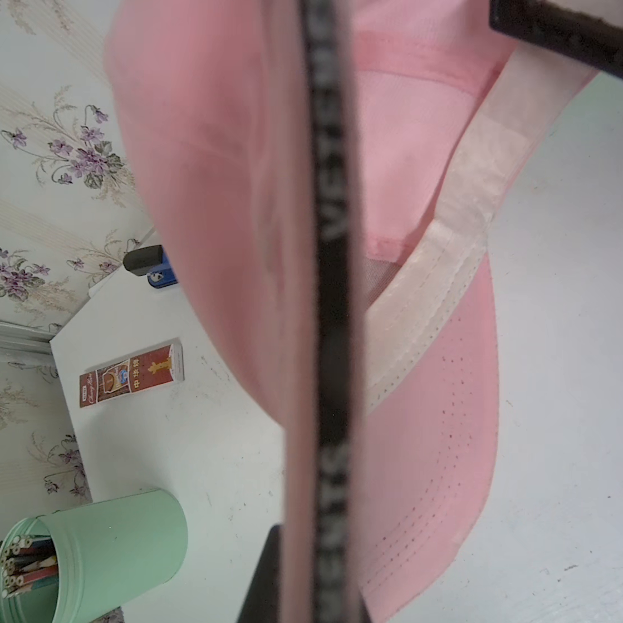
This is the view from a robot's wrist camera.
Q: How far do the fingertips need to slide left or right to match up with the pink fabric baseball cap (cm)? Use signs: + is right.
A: +6.9
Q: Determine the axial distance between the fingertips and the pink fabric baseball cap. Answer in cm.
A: 12.8
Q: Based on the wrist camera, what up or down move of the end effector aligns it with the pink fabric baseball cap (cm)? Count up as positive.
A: +9.8
